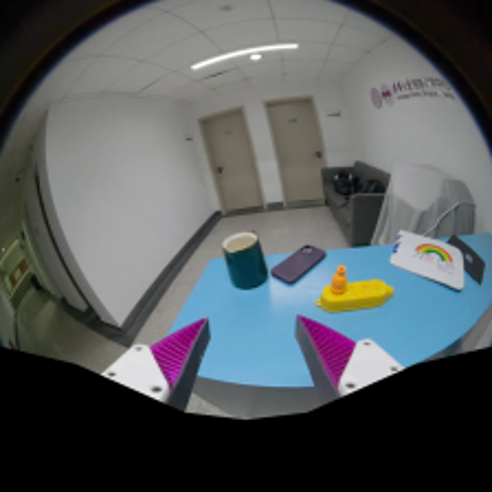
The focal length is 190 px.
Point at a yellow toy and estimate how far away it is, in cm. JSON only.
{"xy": [359, 291], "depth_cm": 34.0}
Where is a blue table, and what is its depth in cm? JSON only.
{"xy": [264, 308], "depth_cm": 40.8}
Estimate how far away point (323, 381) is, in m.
0.074
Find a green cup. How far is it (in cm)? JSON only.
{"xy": [242, 258], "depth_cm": 43.6}
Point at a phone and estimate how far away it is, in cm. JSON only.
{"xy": [299, 264], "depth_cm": 50.1}
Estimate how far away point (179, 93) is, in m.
2.254
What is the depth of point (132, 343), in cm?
135.7
